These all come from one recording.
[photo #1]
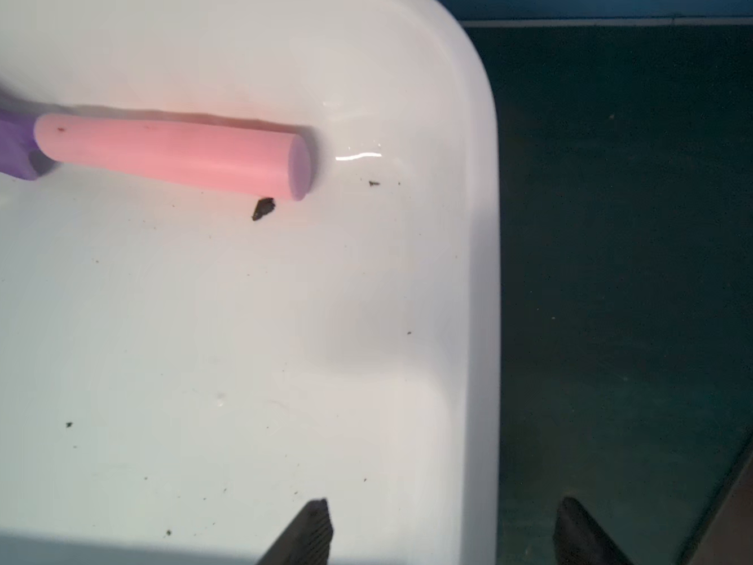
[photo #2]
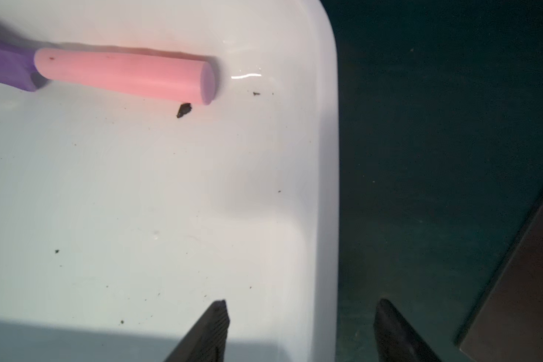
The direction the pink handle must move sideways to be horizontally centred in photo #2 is right.
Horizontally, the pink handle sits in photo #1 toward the left.
